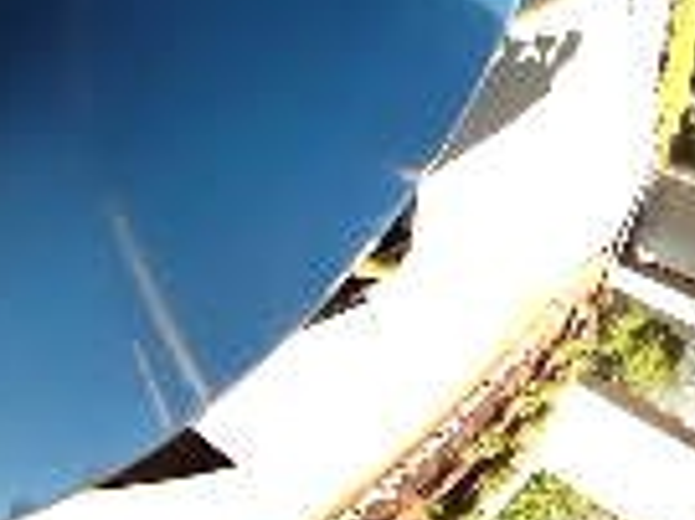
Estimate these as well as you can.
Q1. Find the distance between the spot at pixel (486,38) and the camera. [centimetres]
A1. Roughly 13.7 cm.

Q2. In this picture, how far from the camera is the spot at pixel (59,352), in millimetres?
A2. Its depth is about 81 mm.

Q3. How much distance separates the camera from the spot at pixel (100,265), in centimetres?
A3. I'd estimate 7.6 cm.

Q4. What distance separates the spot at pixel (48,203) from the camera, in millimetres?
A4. Its depth is about 61 mm.

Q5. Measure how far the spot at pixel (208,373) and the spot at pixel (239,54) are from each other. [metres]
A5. Approximately 0.097 m.

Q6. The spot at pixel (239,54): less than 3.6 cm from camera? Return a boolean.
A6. false

